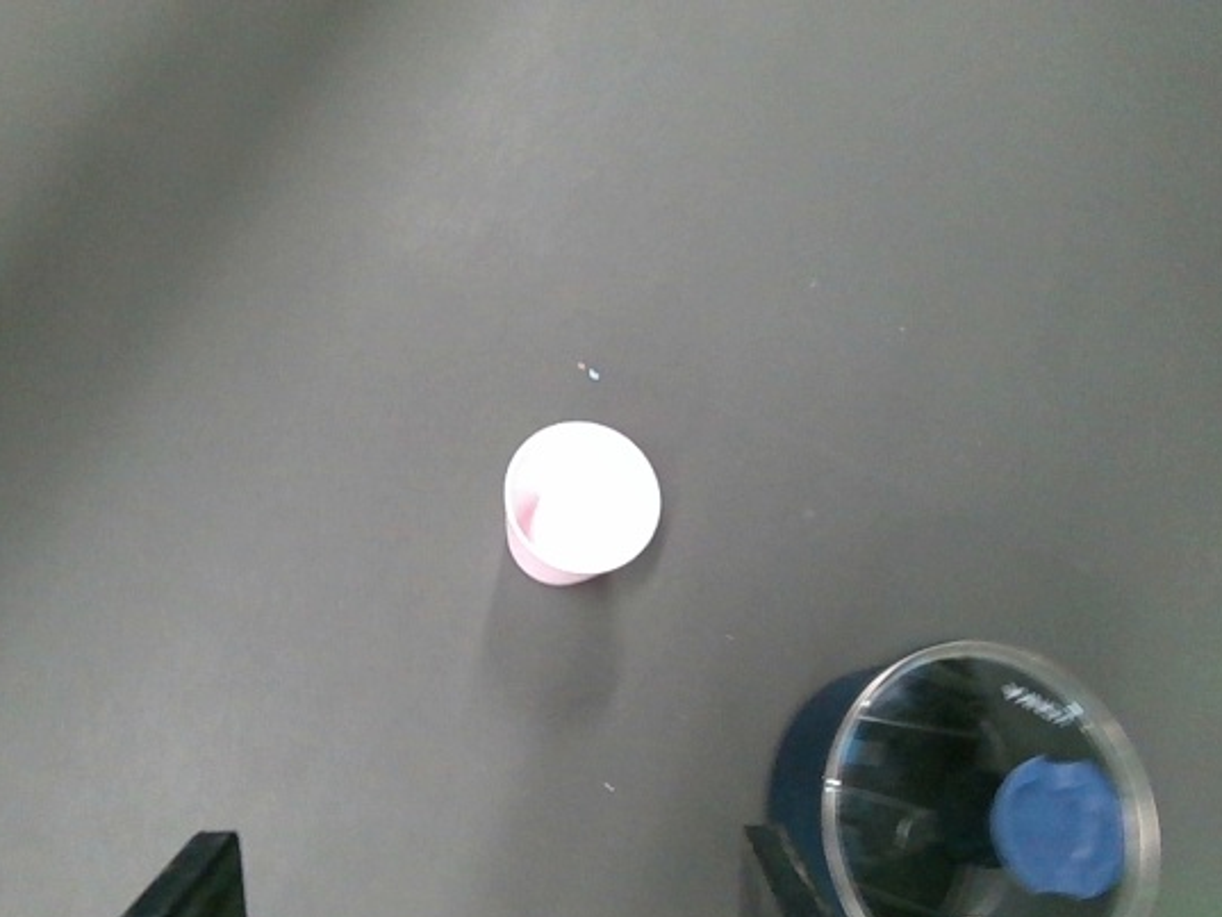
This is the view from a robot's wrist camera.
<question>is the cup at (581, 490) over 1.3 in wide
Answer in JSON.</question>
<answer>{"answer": true}</answer>
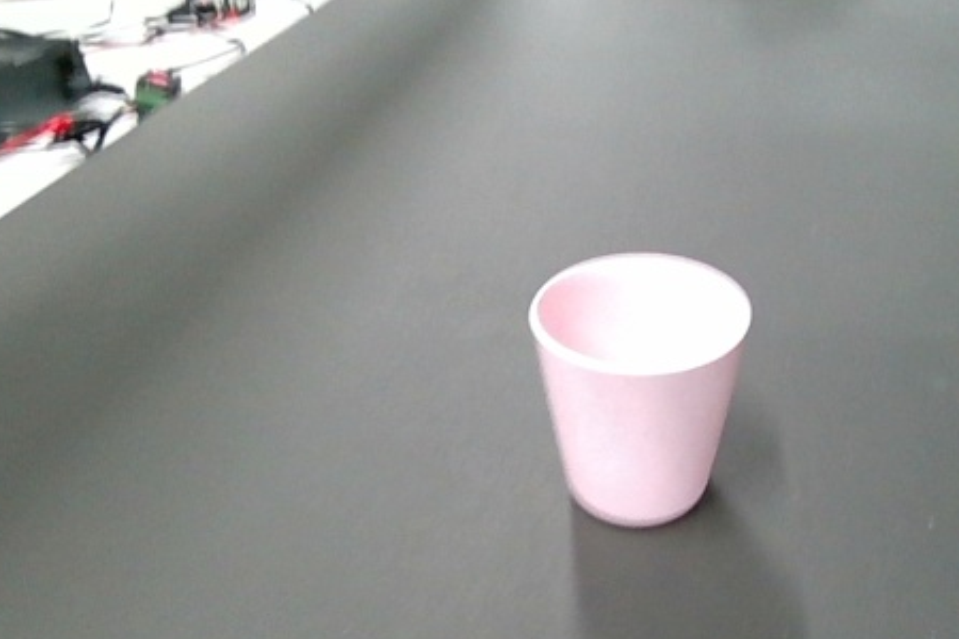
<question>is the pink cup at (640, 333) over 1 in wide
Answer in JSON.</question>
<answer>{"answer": true}</answer>
